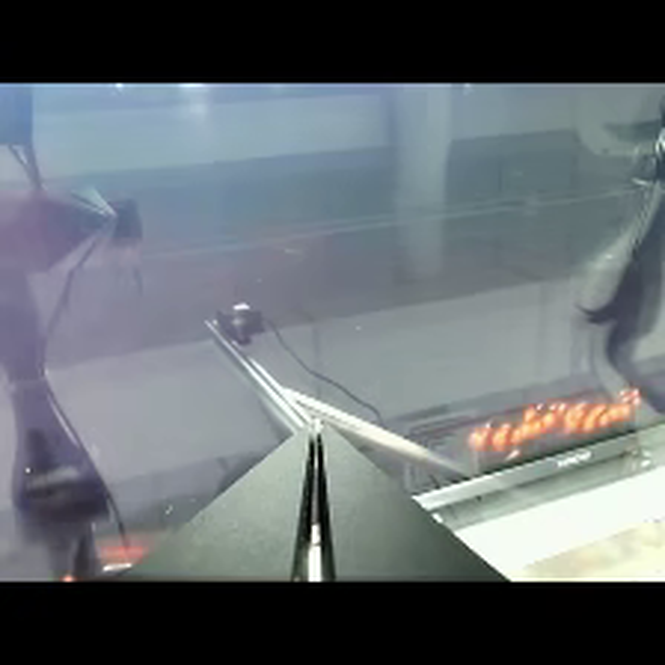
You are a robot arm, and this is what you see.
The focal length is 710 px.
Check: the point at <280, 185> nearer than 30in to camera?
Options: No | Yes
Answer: Yes
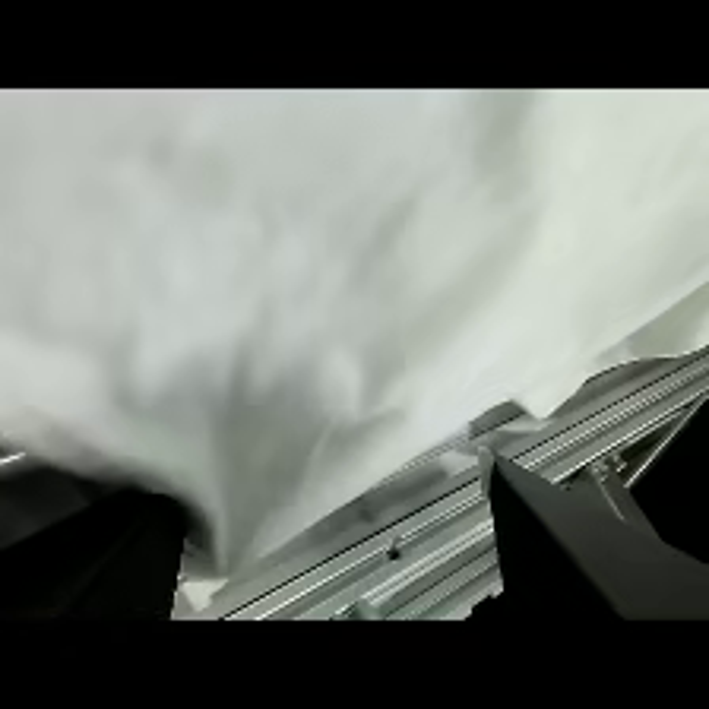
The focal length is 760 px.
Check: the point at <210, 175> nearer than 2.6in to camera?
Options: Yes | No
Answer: No
